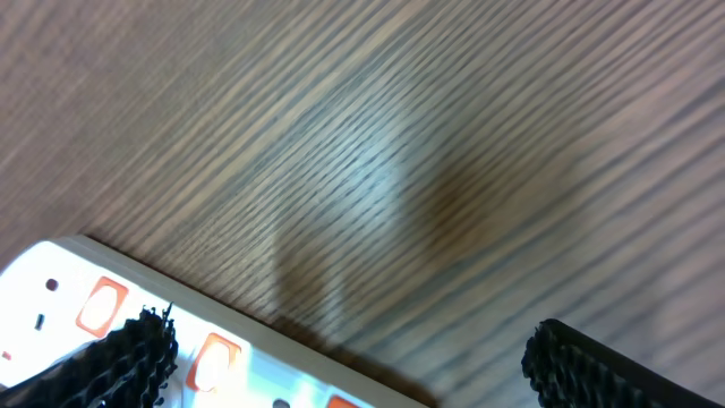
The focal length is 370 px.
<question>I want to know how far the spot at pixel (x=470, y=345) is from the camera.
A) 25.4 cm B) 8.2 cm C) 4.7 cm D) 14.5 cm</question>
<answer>D</answer>
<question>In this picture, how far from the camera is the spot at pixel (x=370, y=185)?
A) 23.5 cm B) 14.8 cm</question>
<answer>B</answer>
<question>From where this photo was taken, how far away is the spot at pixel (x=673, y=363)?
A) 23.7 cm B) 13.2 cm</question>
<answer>B</answer>
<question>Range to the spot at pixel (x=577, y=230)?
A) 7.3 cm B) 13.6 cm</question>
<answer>B</answer>
